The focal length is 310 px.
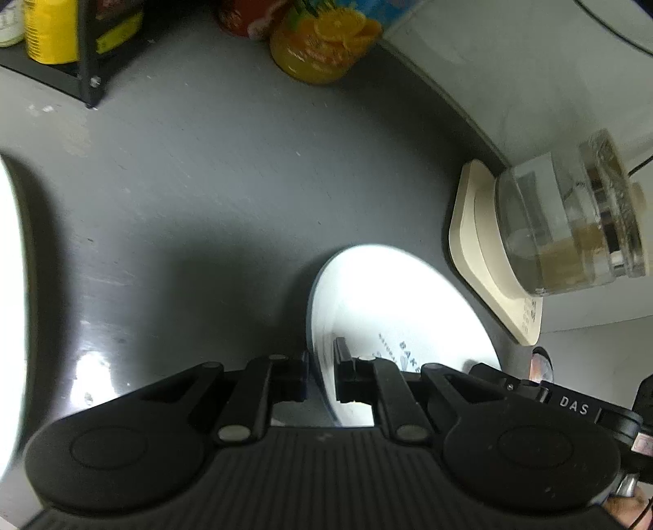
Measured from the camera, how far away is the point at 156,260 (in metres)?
0.153

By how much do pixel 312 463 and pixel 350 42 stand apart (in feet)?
0.849

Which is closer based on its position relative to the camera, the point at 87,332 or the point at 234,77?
the point at 87,332

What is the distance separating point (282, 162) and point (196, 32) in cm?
16.2

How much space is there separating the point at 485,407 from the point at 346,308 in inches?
4.75

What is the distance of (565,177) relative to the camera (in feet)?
0.622

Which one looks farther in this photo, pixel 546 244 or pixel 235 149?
pixel 546 244

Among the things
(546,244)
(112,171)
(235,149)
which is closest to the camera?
(112,171)

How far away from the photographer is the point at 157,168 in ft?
0.531

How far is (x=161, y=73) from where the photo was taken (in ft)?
0.559

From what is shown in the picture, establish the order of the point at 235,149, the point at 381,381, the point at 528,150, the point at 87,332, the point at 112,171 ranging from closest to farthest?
the point at 381,381 < the point at 87,332 < the point at 112,171 < the point at 235,149 < the point at 528,150

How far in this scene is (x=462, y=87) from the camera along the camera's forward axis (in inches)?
10.42

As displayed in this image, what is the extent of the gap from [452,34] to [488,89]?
0.249 ft

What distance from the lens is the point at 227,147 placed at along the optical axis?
190 mm

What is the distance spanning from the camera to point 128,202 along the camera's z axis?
0.490 ft

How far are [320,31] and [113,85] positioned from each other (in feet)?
0.531

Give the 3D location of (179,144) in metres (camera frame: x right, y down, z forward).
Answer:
(-0.096, -0.084, 0.172)

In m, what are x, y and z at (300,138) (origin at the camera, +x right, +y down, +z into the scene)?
(-0.019, -0.104, 0.222)

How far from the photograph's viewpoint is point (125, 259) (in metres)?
0.144

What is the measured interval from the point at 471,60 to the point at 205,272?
320 millimetres

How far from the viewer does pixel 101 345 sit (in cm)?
12.7

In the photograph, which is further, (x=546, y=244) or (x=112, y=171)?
(x=546, y=244)

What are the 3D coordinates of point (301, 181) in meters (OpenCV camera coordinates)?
(-0.016, -0.065, 0.215)
